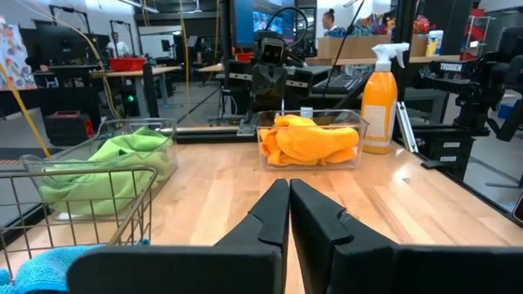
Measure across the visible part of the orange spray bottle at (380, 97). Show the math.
Actual size ≈ 25.8 cm
Endpoints: (371, 153), (390, 44)
Size in pixels = √((390 − 371)² + (153 − 44)²) = 111 px
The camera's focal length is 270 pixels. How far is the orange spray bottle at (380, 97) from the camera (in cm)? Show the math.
Depth = focal length × actual size / size in pixels = 270 × 25.8 / 111 = 62.8 cm
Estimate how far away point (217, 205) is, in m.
0.460
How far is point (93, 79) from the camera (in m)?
4.219
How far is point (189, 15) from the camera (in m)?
5.380
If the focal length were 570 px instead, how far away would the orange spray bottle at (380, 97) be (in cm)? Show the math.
Depth = focal length × actual size / size in pixels = 570 × 25.8 / 111 = 132.5 cm
